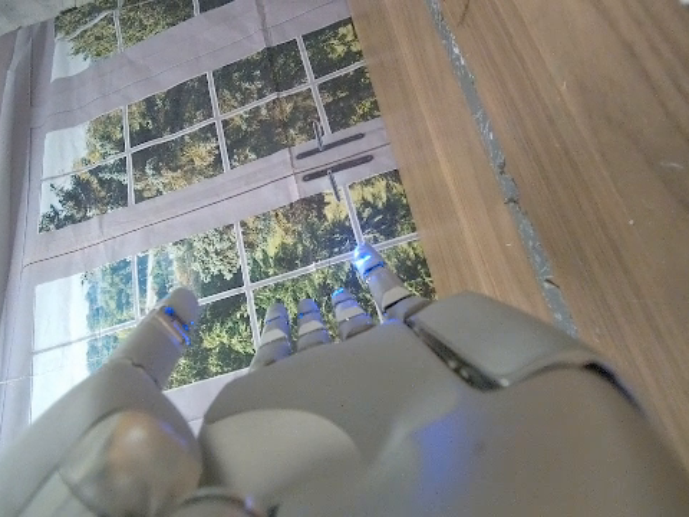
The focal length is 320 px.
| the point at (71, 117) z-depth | 0.63 m |
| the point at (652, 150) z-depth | 0.15 m |
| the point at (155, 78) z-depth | 0.64 m |
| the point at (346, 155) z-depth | 0.56 m |
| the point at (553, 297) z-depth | 0.23 m |
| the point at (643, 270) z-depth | 0.17 m |
